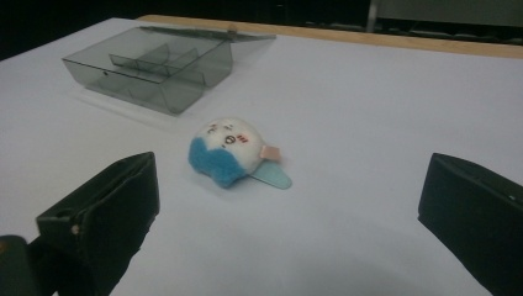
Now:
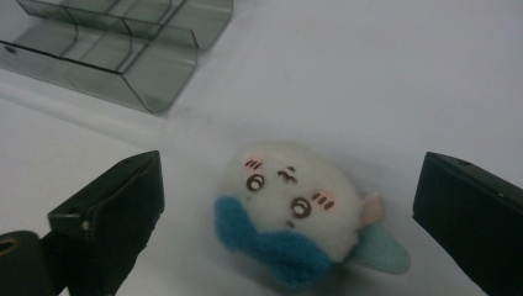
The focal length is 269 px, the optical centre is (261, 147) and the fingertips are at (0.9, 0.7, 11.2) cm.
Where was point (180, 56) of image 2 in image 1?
[193, 88]
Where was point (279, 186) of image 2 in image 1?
[222, 131]
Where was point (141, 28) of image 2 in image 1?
[175, 73]
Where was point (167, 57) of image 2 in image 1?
[184, 88]
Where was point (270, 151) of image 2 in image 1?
[224, 119]
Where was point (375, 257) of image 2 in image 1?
[270, 178]
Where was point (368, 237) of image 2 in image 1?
[269, 169]
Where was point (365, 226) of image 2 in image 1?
[266, 158]
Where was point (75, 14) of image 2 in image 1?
[141, 64]
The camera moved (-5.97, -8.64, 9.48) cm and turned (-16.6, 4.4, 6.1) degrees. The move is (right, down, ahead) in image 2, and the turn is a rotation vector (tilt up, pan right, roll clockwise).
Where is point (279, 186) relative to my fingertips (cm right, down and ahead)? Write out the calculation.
Match in image 1: (222, 131)
Lens distortion: small
Corrected for the turn = (222, 131) rotated by (16.6, -4.4, -6.1) degrees = (192, 54)
Disparity in y = 54 - 186 = -132 px
Pixels from centre = 54 - 147 = -93 px
Depth = (focal length * move down - pixels from centre * move ahead) / disparity = (269 * (-8.64) - (-93) * 9.48) / (-132) = (-2324.16 - (-881.64)) / (-132) = -1442.52 / (-132) = 10.9 cm
Right of the camera = (x - centre x) * depth / focal length = (279 - 261) * 10.9 / 269 = 0.7 cm
Down from the camera = (y - centre y) * depth / focal length = (186 - 147) * 10.9 / 269 = 1.6 cm
From the fingertips = (right, down, depth) - fingertips = (0.7, 1.6, 10.9) - (0.9, 0.7, 11.2) = (-0.2, 0.9, -0.3) cm
Between the fingers? yes
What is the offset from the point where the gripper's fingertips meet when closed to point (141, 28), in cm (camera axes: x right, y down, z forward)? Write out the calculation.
Match in image 1: (175, 73)
Lens distortion: small
Corrected for the turn = (175, 73) rotated by (16.6, -4.4, -6.1) degrees = (125, -12)
Disparity in y = -12 - 28 = -40 px
Pixels from centre = -12 - 147 = -159 px
Depth = (focal length * move down - pixels from centre * move ahead) / disparity = (269 * (-8.64) - (-159) * 9.48) / (-40) = (-2324.16 - (-1507.32)) / (-40) = -816.84 / (-40) = 20.4 cm
Right of the camera = (x - centre x) * depth / focal length = (141 - 261) * 20.4 / 269 = -9.1 cm
Down from the camera = (y - centre y) * depth / focal length = (28 - 147) * 20.4 / 269 = -9.0 cm
From the fingertips = (right, down, depth) - fingertips = (-9.1, -9.0, 20.4) - (0.9, 0.7, 11.2) = (-10.0, -9.7, 9.2) cm
Between the fingers? no
